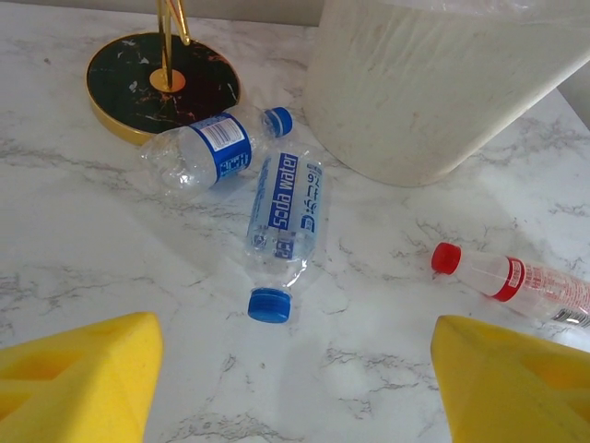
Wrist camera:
[request] If things can only be pushed rightward in the camera's view, which of the red-cap bottle at (x=516, y=281) or the blue-label bottle at (x=199, y=152) should be pushed to widen the gap between them?
[reply] the red-cap bottle
[request] If the arms must not cross, with one working from the image's left and the other from its right, which object goes to the left arm, the red-cap bottle at (x=516, y=281) or the blue-label bottle at (x=199, y=152)?
[reply] the blue-label bottle
